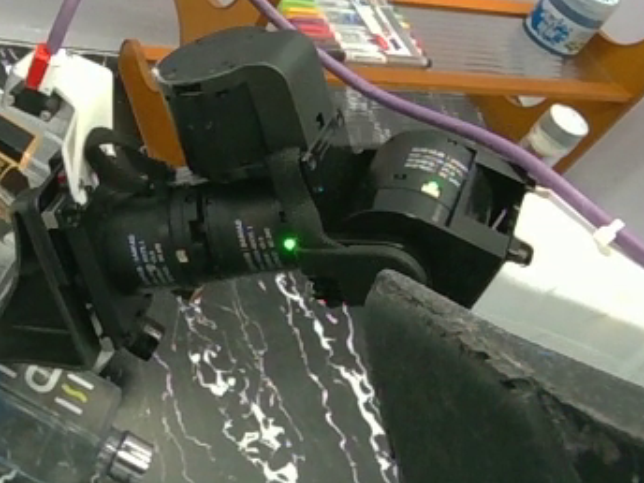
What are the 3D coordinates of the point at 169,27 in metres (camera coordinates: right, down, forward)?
(-0.164, -0.232, 0.857)

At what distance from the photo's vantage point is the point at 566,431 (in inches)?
3.50

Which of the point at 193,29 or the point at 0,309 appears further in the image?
the point at 193,29

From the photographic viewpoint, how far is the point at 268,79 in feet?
1.121

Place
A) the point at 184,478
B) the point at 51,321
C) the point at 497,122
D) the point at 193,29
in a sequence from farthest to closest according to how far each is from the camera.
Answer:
the point at 497,122
the point at 193,29
the point at 184,478
the point at 51,321

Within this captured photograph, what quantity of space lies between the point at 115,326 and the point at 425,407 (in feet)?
1.035

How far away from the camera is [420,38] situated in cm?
81.7

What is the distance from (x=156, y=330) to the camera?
0.590 meters

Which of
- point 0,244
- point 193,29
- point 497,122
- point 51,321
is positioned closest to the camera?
point 51,321

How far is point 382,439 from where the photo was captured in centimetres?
70.3

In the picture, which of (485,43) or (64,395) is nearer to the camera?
(64,395)

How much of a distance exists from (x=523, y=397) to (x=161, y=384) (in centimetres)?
56.0

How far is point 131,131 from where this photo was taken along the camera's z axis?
778 millimetres

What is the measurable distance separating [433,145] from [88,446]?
28.2 cm

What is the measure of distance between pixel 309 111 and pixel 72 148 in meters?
0.121

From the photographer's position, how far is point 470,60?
84.0 cm

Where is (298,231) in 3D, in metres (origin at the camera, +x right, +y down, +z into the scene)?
(-0.012, -0.005, 0.372)

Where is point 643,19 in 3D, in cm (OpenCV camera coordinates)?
(32.5, -23.2, 91.8)

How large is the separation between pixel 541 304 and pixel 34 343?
0.256 m

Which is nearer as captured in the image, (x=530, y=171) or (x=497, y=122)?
(x=530, y=171)

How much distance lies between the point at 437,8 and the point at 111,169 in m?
0.556

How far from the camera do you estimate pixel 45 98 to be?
376 mm

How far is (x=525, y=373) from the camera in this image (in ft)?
0.329
